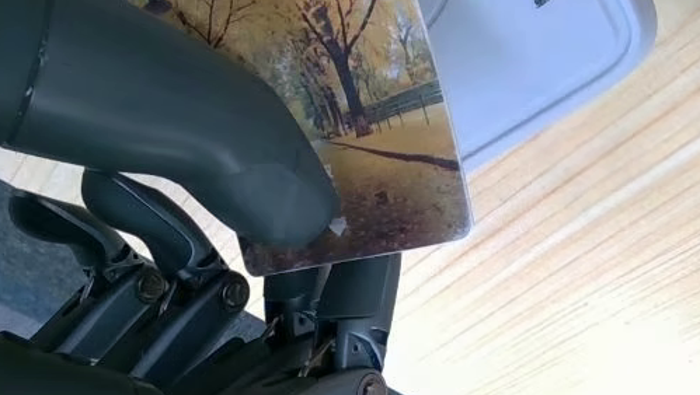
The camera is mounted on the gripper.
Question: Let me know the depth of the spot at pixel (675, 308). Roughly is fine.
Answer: approx. 22 centimetres

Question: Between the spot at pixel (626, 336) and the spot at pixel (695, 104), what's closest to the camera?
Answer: the spot at pixel (695, 104)

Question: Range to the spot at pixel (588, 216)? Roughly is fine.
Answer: approx. 20 centimetres

